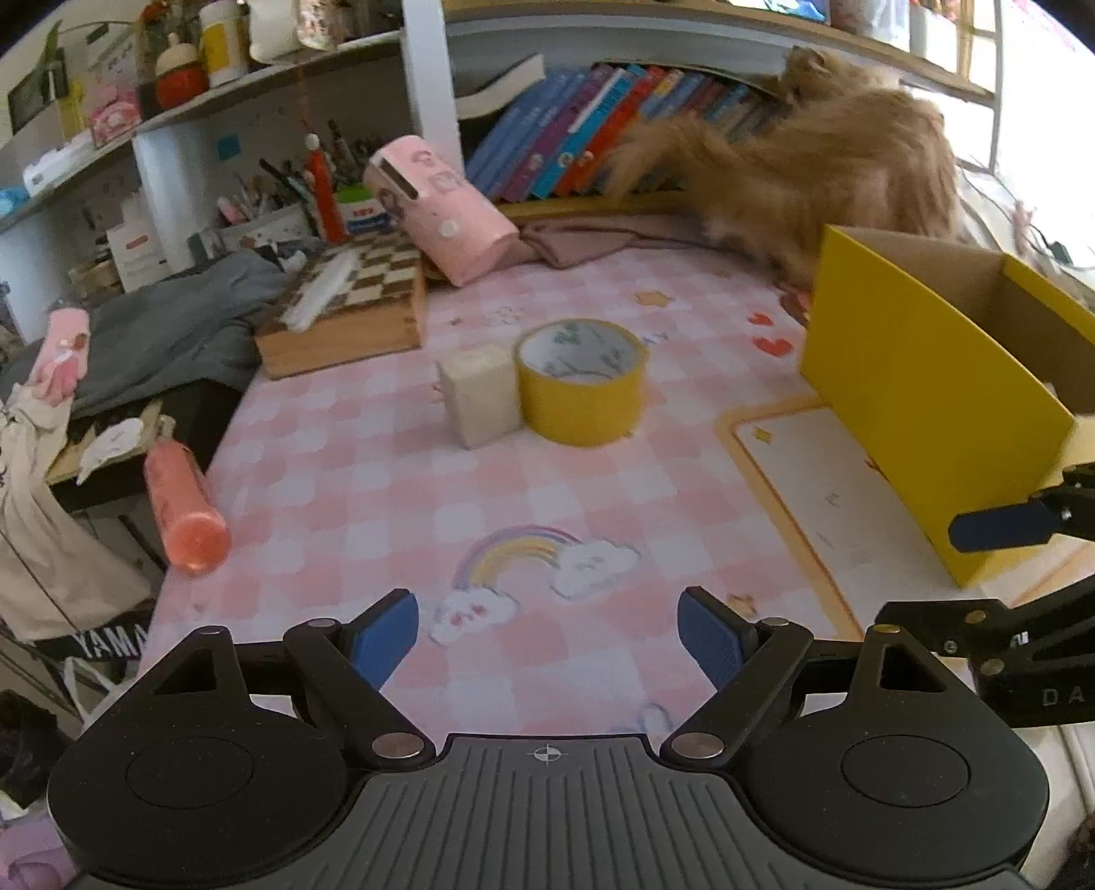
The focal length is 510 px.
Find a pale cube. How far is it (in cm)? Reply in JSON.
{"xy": [480, 394], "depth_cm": 29.2}
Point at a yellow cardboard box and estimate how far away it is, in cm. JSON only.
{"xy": [938, 404], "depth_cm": 21.1}
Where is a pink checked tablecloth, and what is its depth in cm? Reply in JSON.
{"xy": [384, 480], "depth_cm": 29.8}
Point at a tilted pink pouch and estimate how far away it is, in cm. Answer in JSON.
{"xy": [439, 206], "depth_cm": 43.3}
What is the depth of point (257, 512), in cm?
28.5
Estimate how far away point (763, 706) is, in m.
0.07
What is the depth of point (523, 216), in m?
0.58
